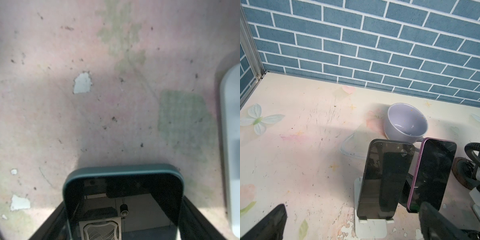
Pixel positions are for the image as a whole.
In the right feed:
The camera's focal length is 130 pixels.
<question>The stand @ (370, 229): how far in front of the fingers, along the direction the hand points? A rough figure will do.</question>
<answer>The stand @ (370, 229): 10 centimetres.</answer>
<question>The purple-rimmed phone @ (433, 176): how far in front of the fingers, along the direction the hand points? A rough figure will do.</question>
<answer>The purple-rimmed phone @ (433, 176): 14 centimetres.</answer>
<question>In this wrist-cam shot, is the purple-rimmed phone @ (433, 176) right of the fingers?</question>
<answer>Yep</answer>
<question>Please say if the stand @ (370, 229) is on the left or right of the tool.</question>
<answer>The answer is right.</answer>
